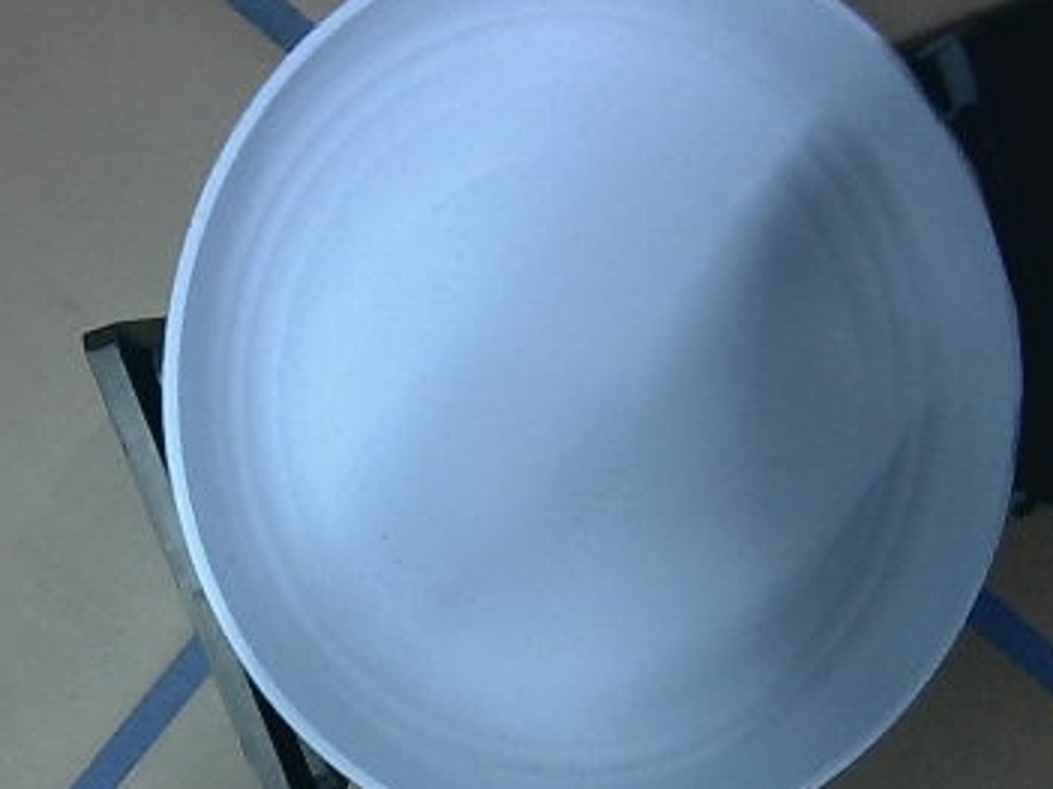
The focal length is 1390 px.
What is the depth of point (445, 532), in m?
0.329
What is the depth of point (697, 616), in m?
0.335
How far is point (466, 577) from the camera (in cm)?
33.1
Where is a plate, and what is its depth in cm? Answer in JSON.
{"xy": [595, 340], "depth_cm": 32.5}
